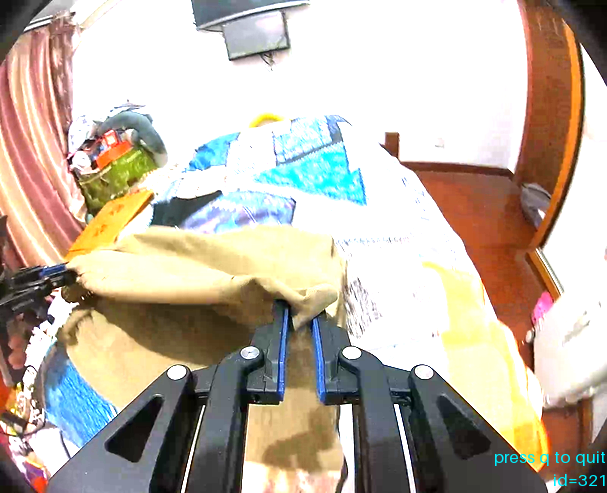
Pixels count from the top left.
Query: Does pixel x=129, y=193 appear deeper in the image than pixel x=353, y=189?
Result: Yes.
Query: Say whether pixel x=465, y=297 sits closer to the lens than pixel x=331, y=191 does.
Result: Yes.
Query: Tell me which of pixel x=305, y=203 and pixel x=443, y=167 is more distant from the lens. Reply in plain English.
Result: pixel x=443, y=167
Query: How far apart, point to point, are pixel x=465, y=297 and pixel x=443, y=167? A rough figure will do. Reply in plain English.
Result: My estimate is 1.76 meters.
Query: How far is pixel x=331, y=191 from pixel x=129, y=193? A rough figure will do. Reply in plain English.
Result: Around 1.09 meters, point to point.
